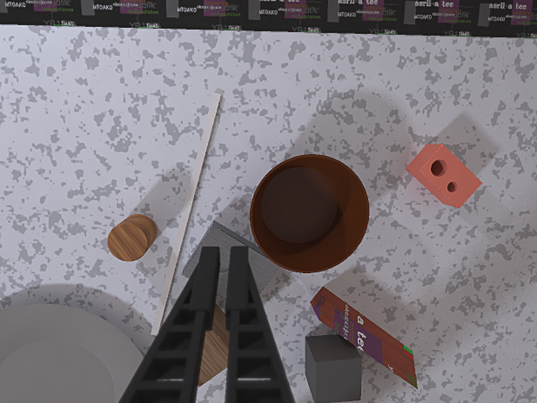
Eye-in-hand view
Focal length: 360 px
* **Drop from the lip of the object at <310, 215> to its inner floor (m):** 0.06 m
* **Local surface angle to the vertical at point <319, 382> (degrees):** 88°
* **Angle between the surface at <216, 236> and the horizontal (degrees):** 0°
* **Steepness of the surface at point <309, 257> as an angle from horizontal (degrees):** 76°
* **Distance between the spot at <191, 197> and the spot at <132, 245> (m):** 0.08 m
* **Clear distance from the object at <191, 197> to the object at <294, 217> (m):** 0.07 m
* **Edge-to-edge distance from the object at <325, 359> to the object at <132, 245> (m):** 0.22 m
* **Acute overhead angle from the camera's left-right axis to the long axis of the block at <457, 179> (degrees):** 40°
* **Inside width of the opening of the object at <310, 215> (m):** 0.12 m
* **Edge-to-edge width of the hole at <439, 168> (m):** 0.02 m
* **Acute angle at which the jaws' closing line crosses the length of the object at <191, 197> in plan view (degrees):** 74°
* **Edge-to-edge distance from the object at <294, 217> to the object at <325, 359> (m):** 0.11 m
